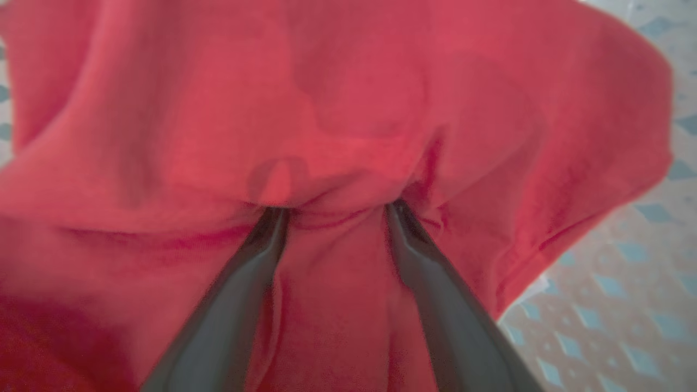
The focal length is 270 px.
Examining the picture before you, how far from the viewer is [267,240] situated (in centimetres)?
8.2
